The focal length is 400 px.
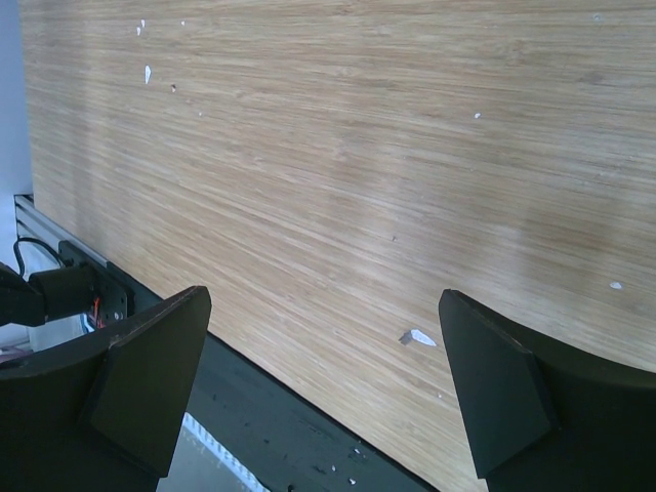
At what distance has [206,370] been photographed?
0.391 meters

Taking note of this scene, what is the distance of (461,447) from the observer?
236 mm

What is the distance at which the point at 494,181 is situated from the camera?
0.662 feet

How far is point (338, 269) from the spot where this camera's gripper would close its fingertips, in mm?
124

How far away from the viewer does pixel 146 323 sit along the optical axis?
0.329ft

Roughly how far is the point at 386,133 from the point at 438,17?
6.4 cm

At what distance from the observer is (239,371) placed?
1.182ft

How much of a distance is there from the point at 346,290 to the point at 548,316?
122mm

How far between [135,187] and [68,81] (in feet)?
0.635

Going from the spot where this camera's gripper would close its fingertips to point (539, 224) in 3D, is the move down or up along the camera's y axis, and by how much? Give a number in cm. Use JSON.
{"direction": "up", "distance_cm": 2.8}

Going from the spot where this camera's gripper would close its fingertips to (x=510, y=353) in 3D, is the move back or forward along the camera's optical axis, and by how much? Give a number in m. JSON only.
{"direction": "back", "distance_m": 0.059}

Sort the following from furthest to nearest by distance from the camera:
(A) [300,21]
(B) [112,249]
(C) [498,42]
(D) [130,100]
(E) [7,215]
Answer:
1. (E) [7,215]
2. (B) [112,249]
3. (D) [130,100]
4. (A) [300,21]
5. (C) [498,42]

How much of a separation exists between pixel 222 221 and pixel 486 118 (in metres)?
0.226

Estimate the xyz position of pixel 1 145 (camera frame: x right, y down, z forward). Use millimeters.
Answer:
(-536, -164, 649)

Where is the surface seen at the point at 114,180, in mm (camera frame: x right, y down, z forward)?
(-246, -74, 455)

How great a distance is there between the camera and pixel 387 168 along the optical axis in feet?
0.780

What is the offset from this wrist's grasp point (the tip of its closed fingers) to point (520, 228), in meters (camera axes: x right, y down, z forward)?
(0.097, -0.027, 0.048)

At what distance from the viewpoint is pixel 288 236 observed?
0.977 ft

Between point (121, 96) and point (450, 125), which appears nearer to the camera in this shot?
point (450, 125)

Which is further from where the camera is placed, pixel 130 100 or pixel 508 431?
pixel 130 100

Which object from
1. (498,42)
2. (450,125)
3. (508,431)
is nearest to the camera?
(508,431)

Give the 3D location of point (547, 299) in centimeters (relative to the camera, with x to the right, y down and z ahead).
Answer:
(10.7, 2.6, 19.5)

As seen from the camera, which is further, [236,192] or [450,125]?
[236,192]

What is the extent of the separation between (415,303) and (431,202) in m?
0.061

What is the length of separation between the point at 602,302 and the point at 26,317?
0.524m

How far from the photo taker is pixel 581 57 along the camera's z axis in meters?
0.172

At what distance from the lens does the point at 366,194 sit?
250 millimetres
